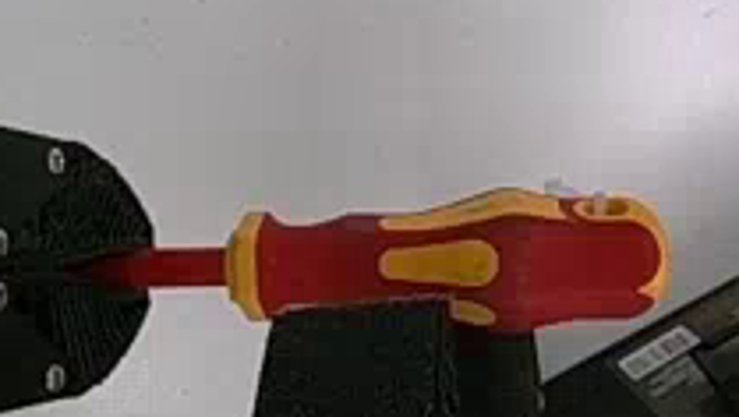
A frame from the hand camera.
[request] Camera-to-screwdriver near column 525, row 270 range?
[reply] roughly 6.9 in
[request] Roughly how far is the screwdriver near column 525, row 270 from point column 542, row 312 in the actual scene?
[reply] roughly 0.5 in
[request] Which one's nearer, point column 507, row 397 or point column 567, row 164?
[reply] point column 507, row 397
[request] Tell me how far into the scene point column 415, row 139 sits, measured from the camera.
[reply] roughly 14.1 in
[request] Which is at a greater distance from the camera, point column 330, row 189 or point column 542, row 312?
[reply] point column 330, row 189
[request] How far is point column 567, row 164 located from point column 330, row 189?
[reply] roughly 5.0 in
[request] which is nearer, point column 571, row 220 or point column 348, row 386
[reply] point column 348, row 386
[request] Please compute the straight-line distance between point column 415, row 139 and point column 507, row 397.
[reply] roughly 6.9 in
